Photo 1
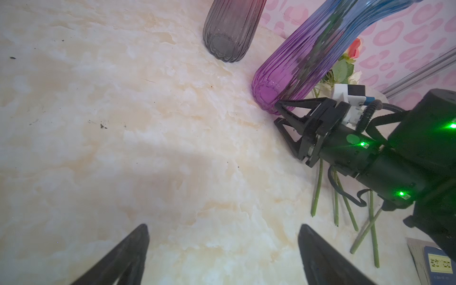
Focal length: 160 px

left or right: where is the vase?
Right

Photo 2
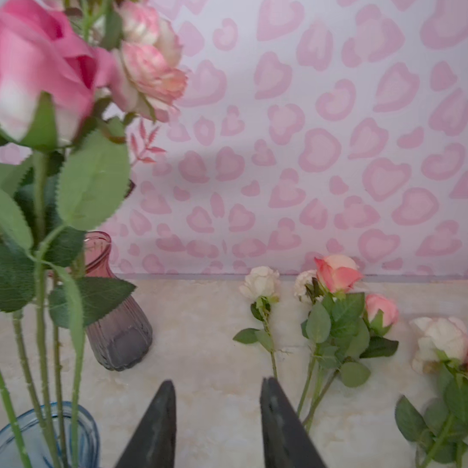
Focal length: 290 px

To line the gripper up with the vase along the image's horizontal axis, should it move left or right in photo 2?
Left

